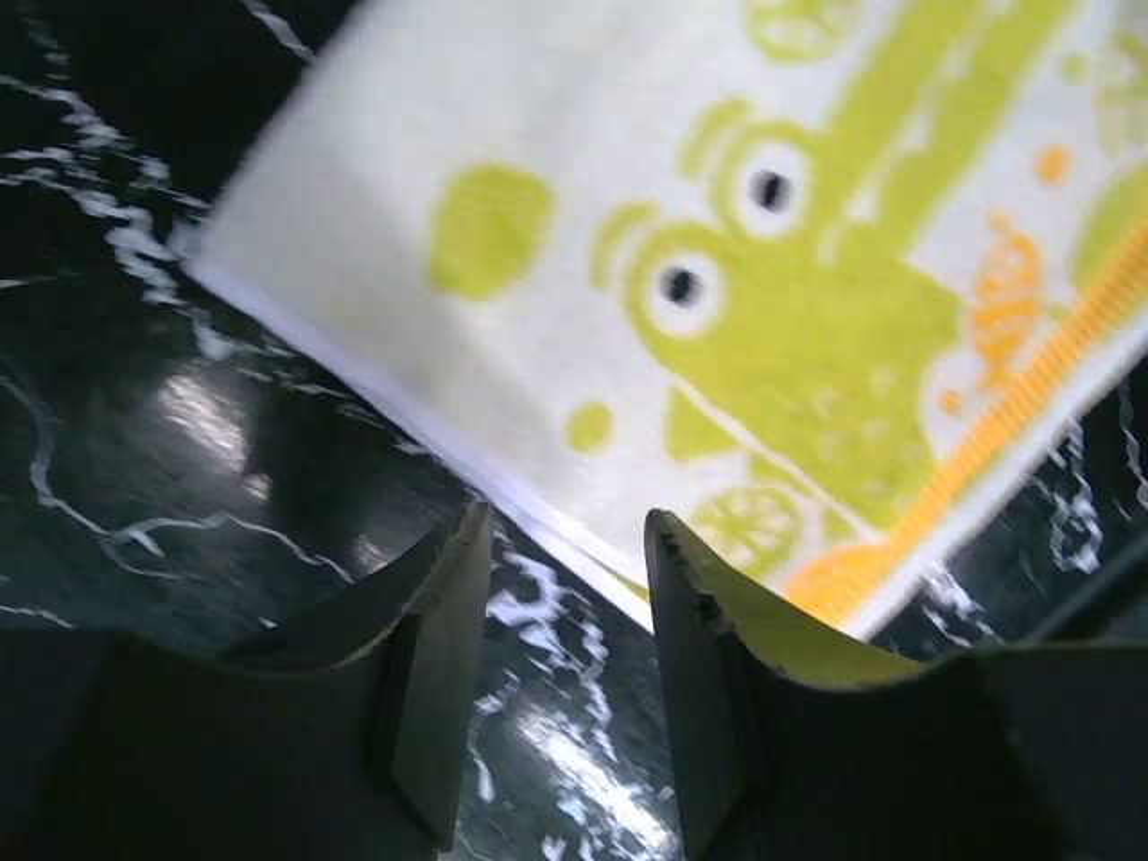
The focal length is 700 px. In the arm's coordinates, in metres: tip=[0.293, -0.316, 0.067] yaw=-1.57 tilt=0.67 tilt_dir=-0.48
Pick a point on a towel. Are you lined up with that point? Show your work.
Towel: pixel (782, 273)
Where the gripper would land, going straight down: (516, 469)
Gap right in the picture ≈ 0.077 m
Gap up in the picture ≈ 0.051 m
Picture right, in the arm's axes = (cos(yaw), sin(yaw)) = (cos(-1.57), sin(-1.57)) = (0.001, -1.000)
Picture up, in the arm's axes = (-sin(yaw), cos(yaw)) = (1.000, 0.001)
Move = gap right * picture right + gap up * picture up = 0.077 * (0.001, -1.000) + 0.051 * (1.000, 0.001) = (0.051, -0.077) m
Target = tip + move = (0.293, -0.316) + (0.051, -0.077) = (0.344, -0.393) m
Length of the move = sqrt(0.051^2 + (-0.077)^2) = 0.092 m
Lined up (within 0.02 m)? 0.092 >= 0.02, so no
